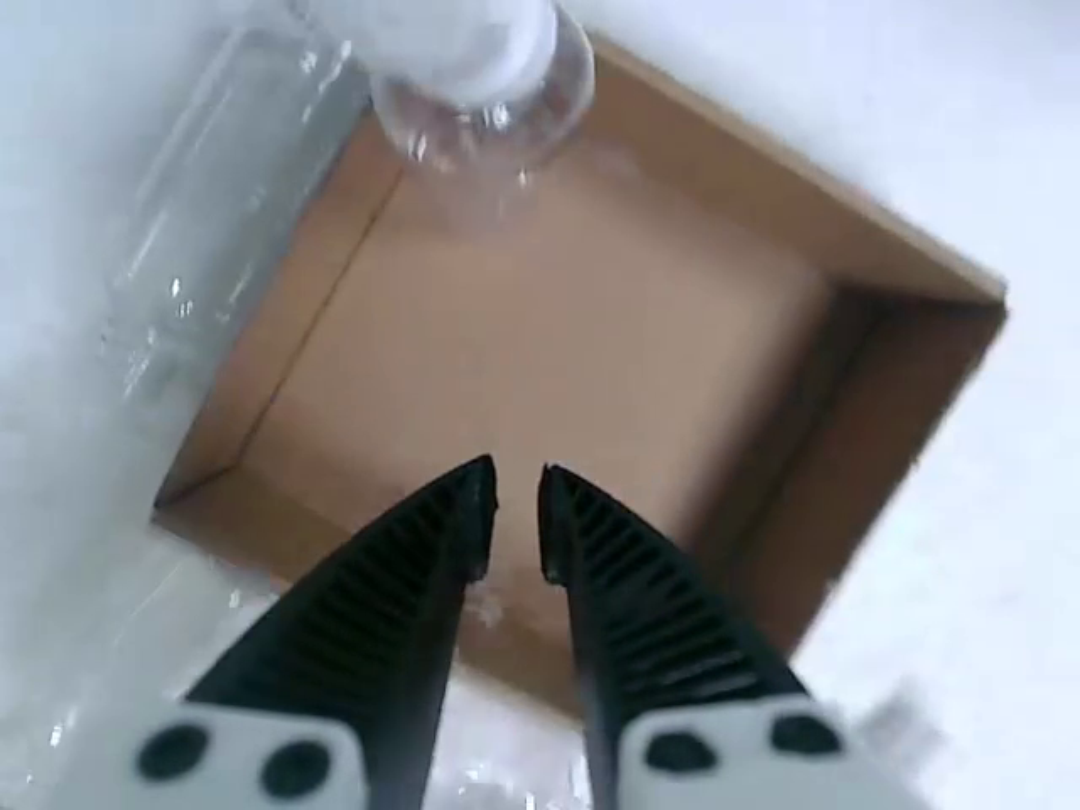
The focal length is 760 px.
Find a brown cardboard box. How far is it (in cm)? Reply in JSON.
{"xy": [706, 329], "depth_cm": 24.0}
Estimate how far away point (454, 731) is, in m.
0.240
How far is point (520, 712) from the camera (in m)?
0.241
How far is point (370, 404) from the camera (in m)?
0.233
